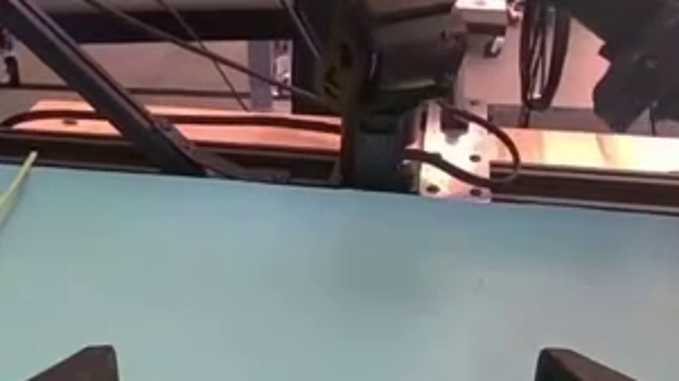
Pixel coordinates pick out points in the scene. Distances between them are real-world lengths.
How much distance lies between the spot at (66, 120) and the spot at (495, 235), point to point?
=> 395 mm
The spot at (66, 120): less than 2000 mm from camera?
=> Yes
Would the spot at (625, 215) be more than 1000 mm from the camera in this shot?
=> No
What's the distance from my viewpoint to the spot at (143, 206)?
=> 530 mm
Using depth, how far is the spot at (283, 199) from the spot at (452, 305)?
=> 149 mm
